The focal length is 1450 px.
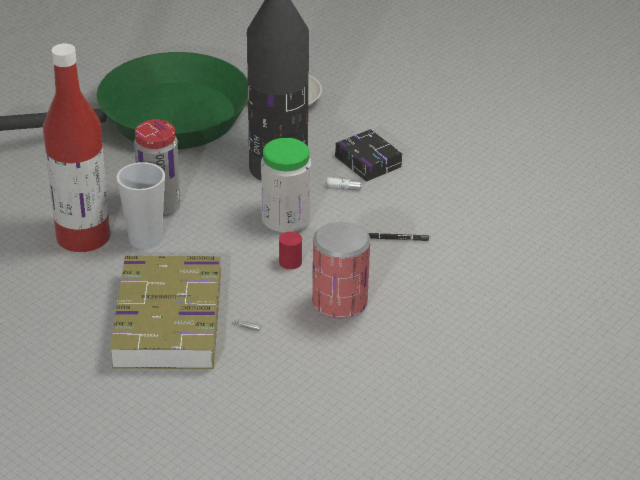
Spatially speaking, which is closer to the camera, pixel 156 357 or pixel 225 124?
pixel 156 357

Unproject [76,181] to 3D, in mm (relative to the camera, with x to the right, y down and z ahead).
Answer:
(-326, -78, 1945)

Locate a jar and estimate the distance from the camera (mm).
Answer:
[160,154], 2014 mm

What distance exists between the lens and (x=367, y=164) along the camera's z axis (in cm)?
214.9

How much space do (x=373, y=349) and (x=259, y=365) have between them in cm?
14.9

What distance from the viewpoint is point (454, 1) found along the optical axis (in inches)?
102.54

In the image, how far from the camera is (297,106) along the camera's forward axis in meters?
2.082

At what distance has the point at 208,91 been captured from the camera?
234.6cm

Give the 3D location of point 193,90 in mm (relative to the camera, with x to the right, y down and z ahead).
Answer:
(-204, -241, 2348)

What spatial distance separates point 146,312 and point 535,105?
79.7 cm

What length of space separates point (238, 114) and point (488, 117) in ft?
1.308

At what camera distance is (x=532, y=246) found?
204.4cm

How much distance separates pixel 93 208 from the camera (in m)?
1.982

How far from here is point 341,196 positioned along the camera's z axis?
2131 millimetres

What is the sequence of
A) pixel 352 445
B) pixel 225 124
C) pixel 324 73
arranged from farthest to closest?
pixel 324 73, pixel 225 124, pixel 352 445

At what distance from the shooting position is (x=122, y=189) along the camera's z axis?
6.443 ft

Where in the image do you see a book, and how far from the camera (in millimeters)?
[167, 313], 1868 millimeters

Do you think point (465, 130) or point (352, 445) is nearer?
point (352, 445)

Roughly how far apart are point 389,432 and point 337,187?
0.501 metres
